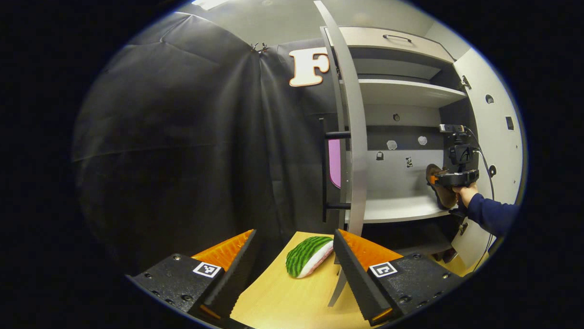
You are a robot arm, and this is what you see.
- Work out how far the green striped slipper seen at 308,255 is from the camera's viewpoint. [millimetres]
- Roughly 583 millimetres
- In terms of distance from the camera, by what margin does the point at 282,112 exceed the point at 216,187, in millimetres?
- Roughly 282 millimetres
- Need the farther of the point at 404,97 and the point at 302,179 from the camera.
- The point at 302,179
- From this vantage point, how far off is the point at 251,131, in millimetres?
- Roughly 692 millimetres
